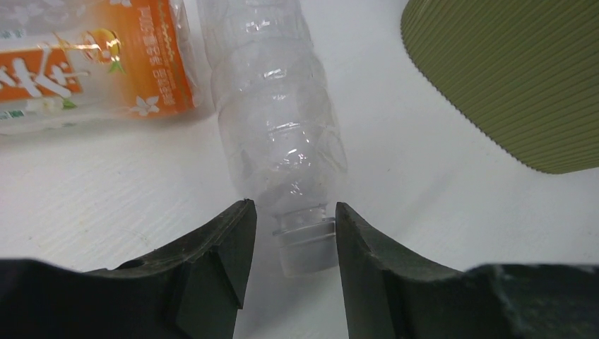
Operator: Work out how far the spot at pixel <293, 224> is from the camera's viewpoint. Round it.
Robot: Estimated at 13cm.
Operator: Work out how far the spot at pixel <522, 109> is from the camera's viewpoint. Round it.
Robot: Estimated at 20cm.
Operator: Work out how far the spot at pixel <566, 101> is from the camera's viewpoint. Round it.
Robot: Estimated at 18cm.
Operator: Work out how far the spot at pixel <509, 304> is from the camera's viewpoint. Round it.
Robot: Estimated at 3cm.
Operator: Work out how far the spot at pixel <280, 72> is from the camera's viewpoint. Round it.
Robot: Estimated at 14cm.
